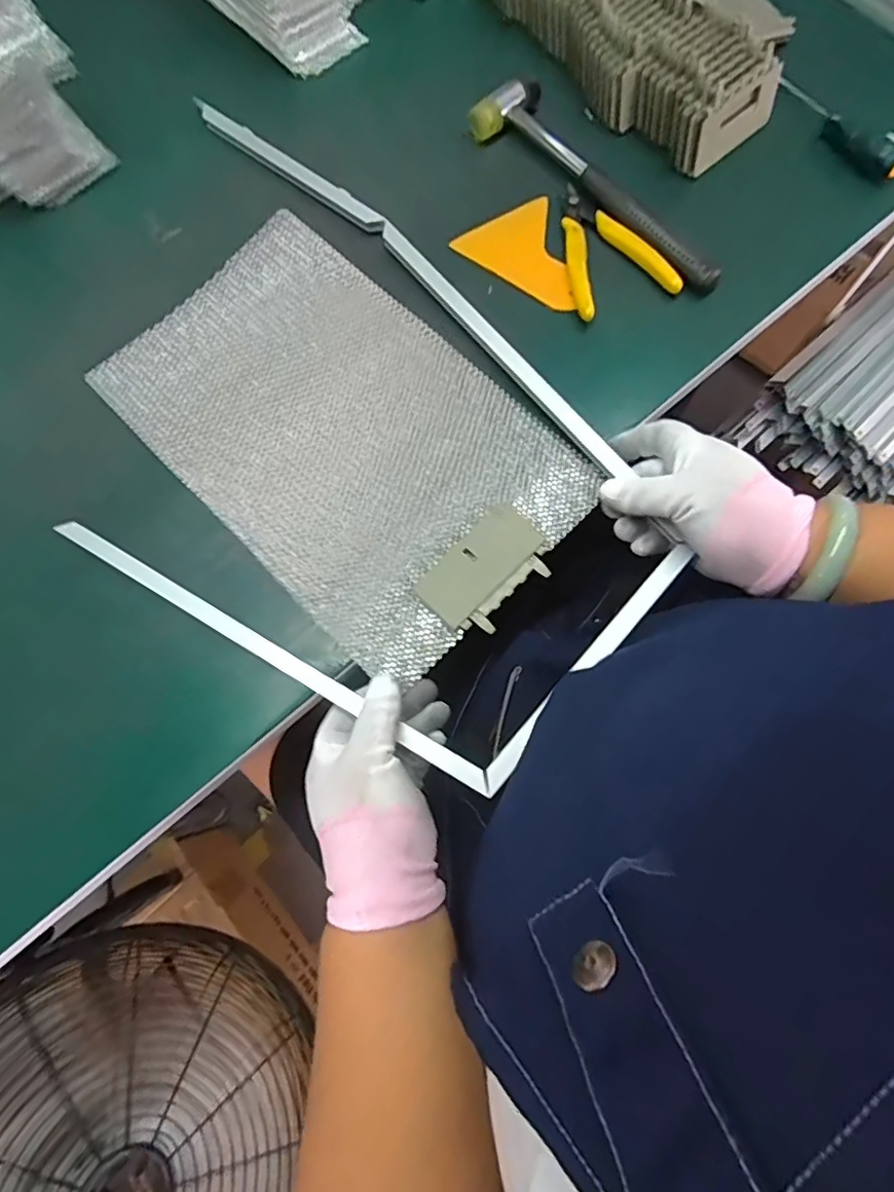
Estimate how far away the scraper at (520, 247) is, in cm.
44.7
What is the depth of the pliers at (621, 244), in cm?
44.1
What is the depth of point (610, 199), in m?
0.440
